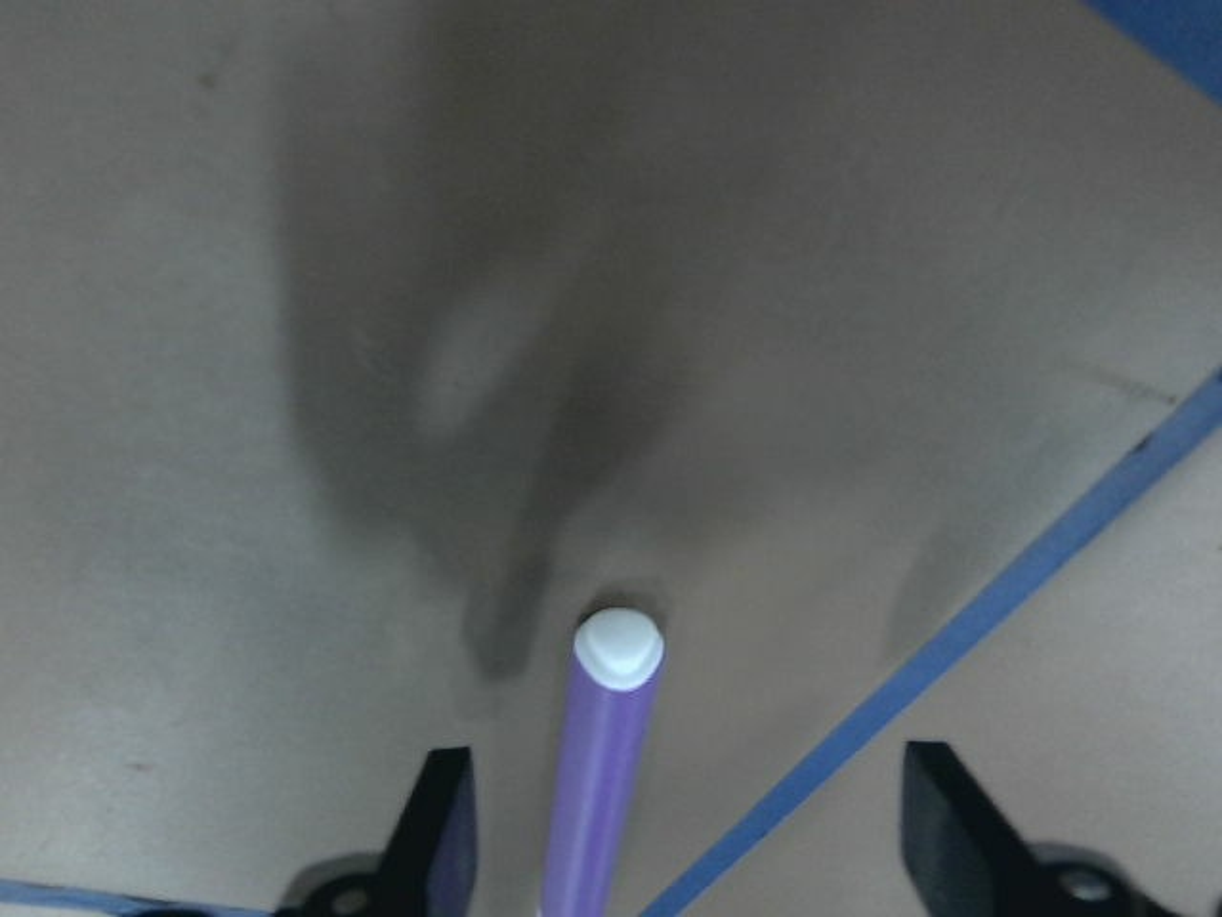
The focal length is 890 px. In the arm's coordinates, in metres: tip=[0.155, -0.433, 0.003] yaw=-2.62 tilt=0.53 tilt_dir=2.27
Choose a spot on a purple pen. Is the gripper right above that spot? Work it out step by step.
Purple pen: at (617, 644)
Where the gripper would land: (670, 703)
Error right in the picture: about -0.011 m
Error up in the picture: about 0.029 m
Picture right, in the arm's axes = (cos(yaw), sin(yaw)) = (cos(-2.62), sin(-2.62)) = (-0.867, -0.498)
Picture up, in the arm's axes = (-sin(yaw), cos(yaw)) = (0.498, -0.867)
Move = error right * picture right + error up * picture up = -0.011 * (-0.867, -0.498) + 0.029 * (0.498, -0.867) = (0.024, -0.020) m
Goal = tip + move = (0.155, -0.433) + (0.024, -0.020) = (0.179, -0.453) m
Distance to move = sqrt(0.024^2 + (-0.020)^2) = 0.031 m
Lined up (within 0.02 m)? 0.031 >= 0.02, so no
